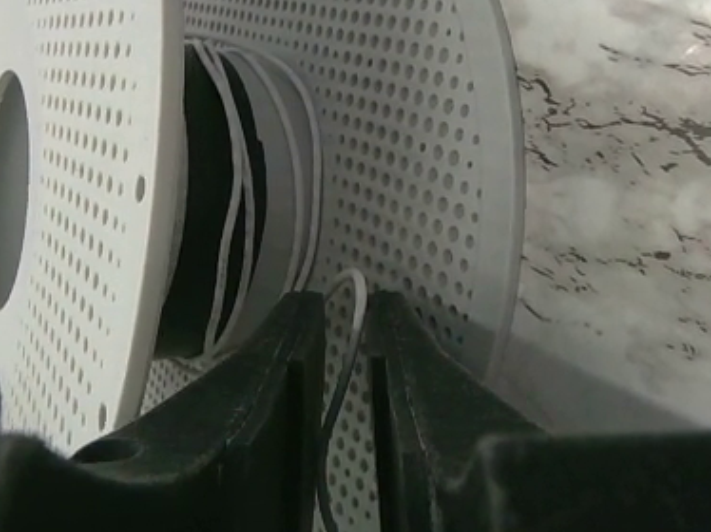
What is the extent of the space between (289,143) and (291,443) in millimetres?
89

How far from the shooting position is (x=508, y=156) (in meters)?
0.13

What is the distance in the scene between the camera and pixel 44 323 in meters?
0.14

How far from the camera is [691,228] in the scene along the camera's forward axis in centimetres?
10.7

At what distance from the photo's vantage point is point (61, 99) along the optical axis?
5.23 inches

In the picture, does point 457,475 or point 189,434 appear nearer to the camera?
point 457,475

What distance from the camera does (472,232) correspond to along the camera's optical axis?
0.451 feet

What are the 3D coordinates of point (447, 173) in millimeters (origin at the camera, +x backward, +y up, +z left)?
(-142, 18, -18)

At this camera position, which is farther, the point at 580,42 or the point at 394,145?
the point at 394,145

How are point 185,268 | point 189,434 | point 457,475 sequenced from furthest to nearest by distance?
point 185,268 → point 189,434 → point 457,475

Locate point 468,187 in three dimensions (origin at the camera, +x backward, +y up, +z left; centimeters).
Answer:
(-13.8, 1.5, -2.1)

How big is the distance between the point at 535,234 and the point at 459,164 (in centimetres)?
2.1

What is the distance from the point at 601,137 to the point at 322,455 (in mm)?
92

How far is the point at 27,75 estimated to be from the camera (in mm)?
154

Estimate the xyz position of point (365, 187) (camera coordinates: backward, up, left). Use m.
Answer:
(-0.161, 0.017, -0.002)

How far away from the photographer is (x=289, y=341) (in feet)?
0.37

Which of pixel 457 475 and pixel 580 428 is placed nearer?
pixel 457 475

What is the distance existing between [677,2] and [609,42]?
0.041 feet

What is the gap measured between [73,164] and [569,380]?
90 mm

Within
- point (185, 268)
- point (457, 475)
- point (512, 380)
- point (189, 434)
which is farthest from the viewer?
point (185, 268)

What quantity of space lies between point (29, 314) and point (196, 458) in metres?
0.09

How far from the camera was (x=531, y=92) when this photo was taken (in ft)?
0.42

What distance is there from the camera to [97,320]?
112 millimetres
